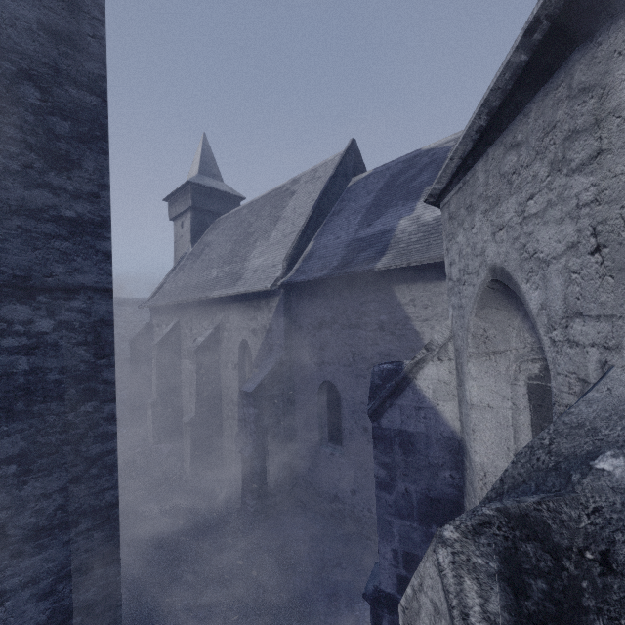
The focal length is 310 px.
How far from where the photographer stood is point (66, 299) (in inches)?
128

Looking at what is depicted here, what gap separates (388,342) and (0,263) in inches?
276

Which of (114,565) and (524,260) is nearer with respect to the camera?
(524,260)

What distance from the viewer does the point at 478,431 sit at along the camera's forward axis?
3203mm

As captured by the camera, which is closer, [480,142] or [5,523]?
[480,142]

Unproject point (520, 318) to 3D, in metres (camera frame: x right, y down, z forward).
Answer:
(1.88, 0.06, 2.84)

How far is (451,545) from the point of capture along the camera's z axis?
1011 millimetres

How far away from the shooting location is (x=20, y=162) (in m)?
3.03

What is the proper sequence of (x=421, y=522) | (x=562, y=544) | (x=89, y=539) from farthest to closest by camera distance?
1. (x=421, y=522)
2. (x=89, y=539)
3. (x=562, y=544)

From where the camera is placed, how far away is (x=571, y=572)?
3.30 feet

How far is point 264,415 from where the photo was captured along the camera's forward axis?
9.70m

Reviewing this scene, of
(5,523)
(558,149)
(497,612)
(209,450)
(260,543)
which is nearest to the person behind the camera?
(497,612)

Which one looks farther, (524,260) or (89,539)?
(89,539)

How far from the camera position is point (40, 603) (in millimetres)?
3051

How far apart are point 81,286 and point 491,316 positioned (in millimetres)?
4199

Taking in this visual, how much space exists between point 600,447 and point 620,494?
21 centimetres

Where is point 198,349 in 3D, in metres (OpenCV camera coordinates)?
(-4.63, 1.49, 12.72)

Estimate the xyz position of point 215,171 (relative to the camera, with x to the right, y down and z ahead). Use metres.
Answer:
(-7.30, -10.60, 23.47)

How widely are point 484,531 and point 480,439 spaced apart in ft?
8.22

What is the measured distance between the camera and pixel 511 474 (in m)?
1.40

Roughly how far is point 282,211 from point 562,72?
42.8 feet

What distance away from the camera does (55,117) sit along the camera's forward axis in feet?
10.6

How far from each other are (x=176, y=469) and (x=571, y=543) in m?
14.9
